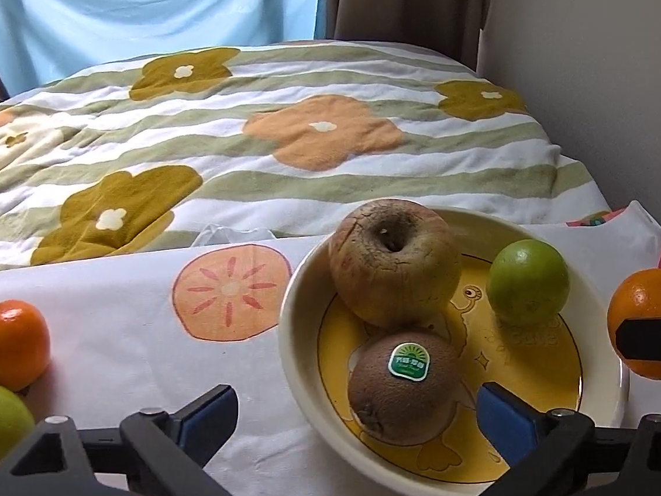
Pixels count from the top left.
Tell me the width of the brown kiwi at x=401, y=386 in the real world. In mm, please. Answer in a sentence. The breadth of the brown kiwi at x=401, y=386 is about 57 millimetres.
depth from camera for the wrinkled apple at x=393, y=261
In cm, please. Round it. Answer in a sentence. Relative to the camera, the wrinkled apple at x=393, y=261 sits at a depth of 22 centimetres.
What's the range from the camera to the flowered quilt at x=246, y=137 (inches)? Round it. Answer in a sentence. The flowered quilt at x=246, y=137 lies at roughly 29 inches from the camera.
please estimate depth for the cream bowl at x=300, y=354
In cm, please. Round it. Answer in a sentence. Looking through the camera, the cream bowl at x=300, y=354 is about 22 centimetres away.
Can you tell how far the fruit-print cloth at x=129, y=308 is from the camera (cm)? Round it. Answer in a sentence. The z-distance from the camera to the fruit-print cloth at x=129, y=308 is 27 centimetres.
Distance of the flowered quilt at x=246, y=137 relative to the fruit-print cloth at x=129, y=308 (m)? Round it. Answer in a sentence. Between the fruit-print cloth at x=129, y=308 and the flowered quilt at x=246, y=137, the distance is 0.56 metres.
